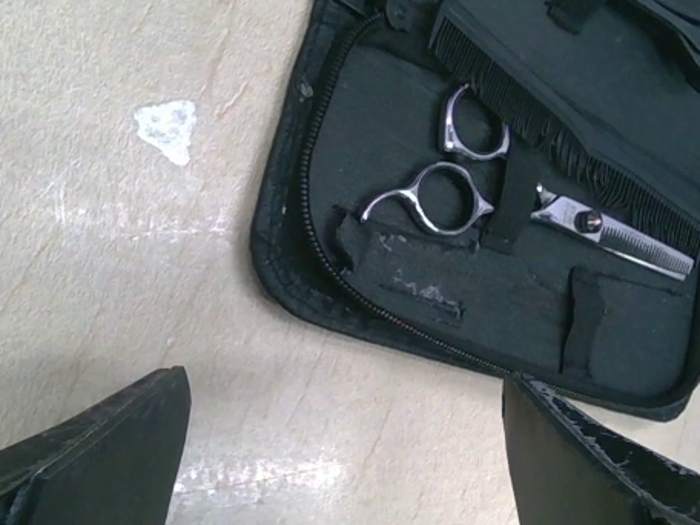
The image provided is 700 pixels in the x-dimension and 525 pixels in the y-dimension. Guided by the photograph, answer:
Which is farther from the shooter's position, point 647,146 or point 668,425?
point 668,425

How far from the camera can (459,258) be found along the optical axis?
221mm

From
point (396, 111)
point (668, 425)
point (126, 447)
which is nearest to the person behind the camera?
point (126, 447)

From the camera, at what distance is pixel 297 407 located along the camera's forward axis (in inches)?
7.91

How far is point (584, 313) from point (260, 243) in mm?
131

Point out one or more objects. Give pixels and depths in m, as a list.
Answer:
- comb (570,134): 0.239 m
- black clip (642,2): 0.230 m

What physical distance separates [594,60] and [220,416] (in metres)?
0.183

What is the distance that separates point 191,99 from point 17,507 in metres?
0.128

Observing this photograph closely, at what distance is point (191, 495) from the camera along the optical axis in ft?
0.608

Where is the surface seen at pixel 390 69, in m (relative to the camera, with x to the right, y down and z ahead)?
(0.013, -0.060, 0.207)

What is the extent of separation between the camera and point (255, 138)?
193 millimetres

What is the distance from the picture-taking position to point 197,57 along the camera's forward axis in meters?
0.184

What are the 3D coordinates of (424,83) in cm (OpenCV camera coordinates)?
(2.4, -5.8, 21.3)

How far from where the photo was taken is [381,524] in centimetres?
21.7

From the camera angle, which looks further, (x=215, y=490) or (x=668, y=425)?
(x=668, y=425)

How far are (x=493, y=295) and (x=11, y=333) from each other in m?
0.148

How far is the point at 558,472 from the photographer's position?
10.1 centimetres

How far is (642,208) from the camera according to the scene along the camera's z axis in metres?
0.264
